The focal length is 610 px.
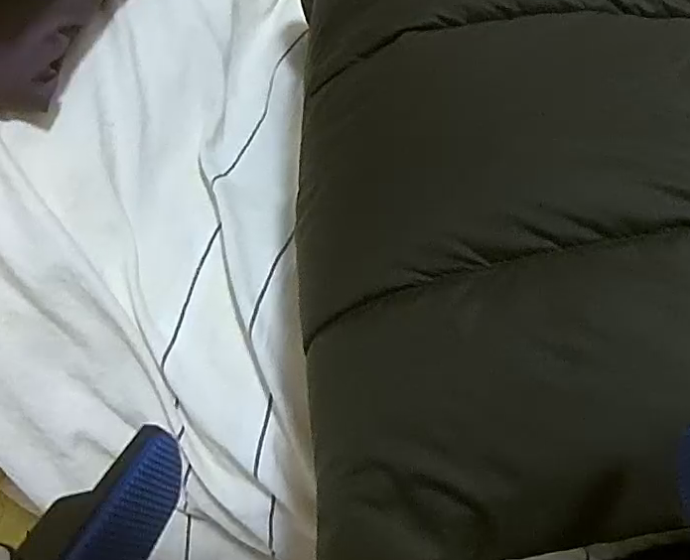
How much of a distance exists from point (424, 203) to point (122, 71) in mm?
243

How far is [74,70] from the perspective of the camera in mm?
319

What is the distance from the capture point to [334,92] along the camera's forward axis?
23.6cm

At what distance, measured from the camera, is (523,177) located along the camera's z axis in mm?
166

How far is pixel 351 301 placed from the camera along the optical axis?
181 mm

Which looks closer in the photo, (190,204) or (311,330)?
(311,330)

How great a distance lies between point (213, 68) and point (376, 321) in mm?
269

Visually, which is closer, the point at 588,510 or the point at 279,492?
the point at 588,510

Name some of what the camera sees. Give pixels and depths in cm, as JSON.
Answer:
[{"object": "black puffer jacket", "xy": [585, 193], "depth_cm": 15.6}, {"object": "white striped bed", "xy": [47, 231], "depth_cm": 28.1}]

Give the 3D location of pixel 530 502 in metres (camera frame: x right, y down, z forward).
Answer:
(0.045, 0.056, 0.139)

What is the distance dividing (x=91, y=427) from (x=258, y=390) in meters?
0.096

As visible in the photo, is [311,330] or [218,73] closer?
[311,330]

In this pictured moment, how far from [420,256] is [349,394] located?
0.043m

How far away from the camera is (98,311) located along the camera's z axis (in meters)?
0.284

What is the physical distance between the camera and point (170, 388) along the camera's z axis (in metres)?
0.281

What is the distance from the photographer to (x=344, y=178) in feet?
0.684

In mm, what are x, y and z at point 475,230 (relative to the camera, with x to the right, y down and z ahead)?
(36, -14, 165)

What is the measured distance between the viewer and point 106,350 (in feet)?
0.933
